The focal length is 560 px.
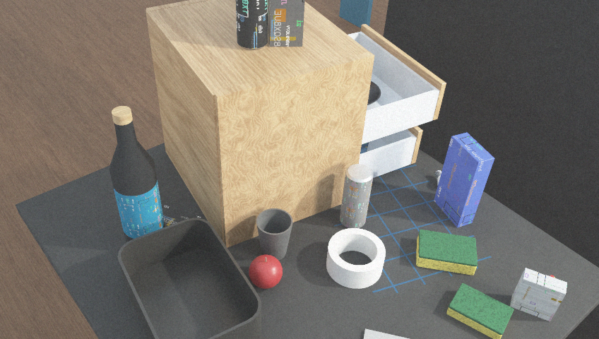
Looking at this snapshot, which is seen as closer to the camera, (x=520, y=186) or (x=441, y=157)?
(x=520, y=186)

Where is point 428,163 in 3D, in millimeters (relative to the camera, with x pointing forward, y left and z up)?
(1310, -299, 14)

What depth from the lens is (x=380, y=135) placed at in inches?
45.82

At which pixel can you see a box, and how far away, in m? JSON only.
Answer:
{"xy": [538, 294], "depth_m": 0.968}

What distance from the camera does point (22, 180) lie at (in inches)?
92.28

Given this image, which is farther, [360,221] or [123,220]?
[360,221]

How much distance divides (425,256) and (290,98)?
392 millimetres

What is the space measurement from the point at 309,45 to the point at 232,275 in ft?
1.400

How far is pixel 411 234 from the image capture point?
1.137m

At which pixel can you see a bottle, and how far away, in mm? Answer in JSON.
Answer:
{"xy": [134, 180], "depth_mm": 951}

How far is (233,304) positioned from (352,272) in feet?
0.709

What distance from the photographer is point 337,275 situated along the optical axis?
102.4 centimetres

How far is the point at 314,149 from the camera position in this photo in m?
1.048

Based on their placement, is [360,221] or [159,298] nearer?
[159,298]

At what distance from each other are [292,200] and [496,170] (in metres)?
0.716

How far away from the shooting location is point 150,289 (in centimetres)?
100.5

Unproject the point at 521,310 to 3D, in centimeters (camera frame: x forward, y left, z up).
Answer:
(100.6, -39.6, -25.1)

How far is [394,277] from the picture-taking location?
1053 mm

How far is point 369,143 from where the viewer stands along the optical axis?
4.354 feet

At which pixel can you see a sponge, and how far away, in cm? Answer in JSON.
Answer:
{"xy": [446, 252], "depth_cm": 106.3}
